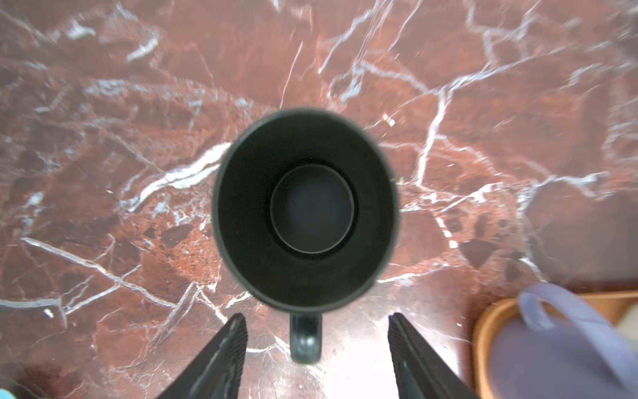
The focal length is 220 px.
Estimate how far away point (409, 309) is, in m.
0.187
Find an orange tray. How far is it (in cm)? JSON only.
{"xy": [495, 313], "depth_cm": 17.3}
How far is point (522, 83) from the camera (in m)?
0.194
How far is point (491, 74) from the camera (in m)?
0.195
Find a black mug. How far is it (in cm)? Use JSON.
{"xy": [306, 201], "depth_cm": 18.5}
